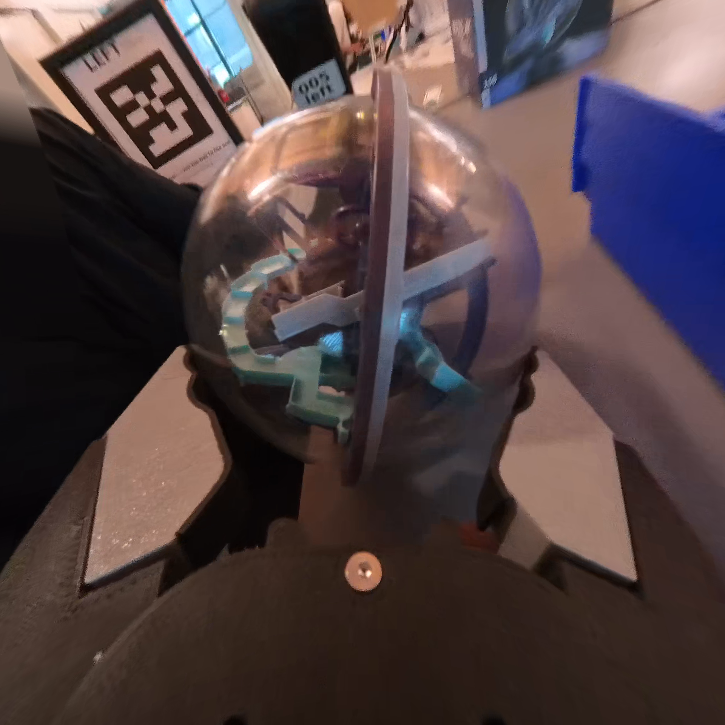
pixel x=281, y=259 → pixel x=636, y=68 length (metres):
0.547
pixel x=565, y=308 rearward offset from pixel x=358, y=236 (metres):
0.111
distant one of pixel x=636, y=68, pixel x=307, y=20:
pixel x=636, y=68
